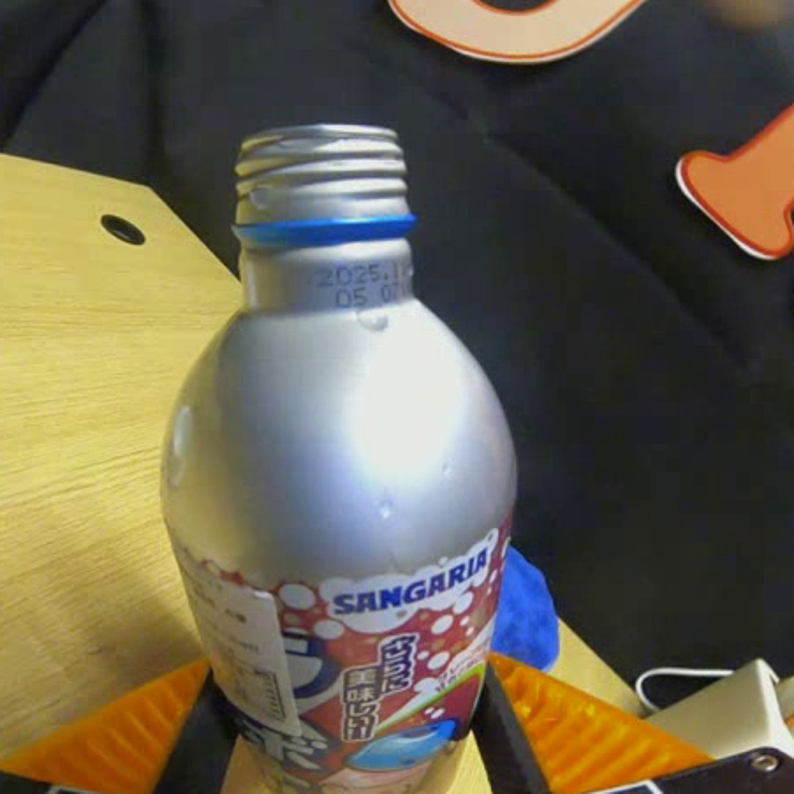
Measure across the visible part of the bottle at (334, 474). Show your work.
Actual size ≈ 5.4 cm
Edges: (165, 446), (511, 504)
Size in pixels = √((511 − 165)² + (504 − 446)²) = 351 px
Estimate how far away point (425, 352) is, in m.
0.081
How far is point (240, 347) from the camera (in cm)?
8.1
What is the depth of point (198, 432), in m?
0.082
